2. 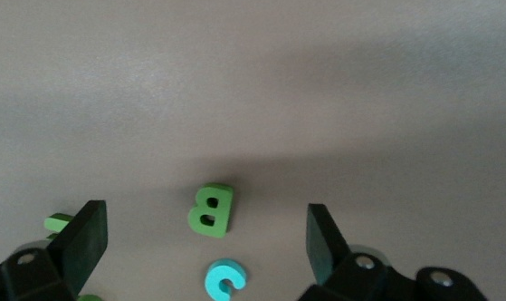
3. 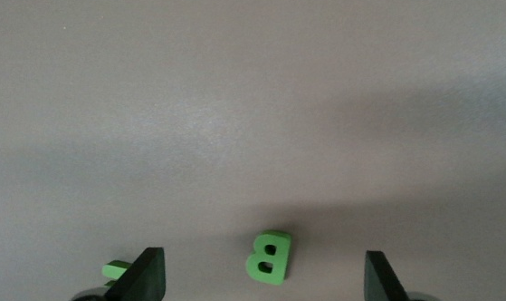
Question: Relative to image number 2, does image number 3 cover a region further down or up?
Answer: up

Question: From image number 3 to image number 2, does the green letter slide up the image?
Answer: yes

